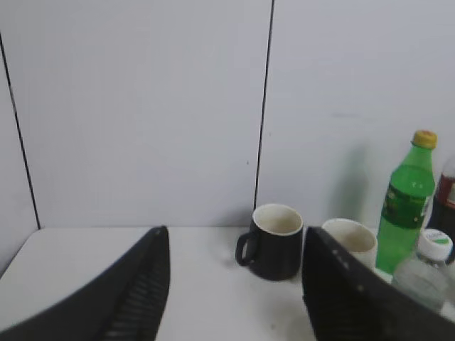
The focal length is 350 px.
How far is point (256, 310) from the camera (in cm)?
50.6
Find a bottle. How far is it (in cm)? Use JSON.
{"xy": [411, 186], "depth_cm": 52.8}
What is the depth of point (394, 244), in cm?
56.6
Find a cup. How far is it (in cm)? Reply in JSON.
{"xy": [272, 241], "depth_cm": 53.5}
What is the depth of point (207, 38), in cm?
53.1
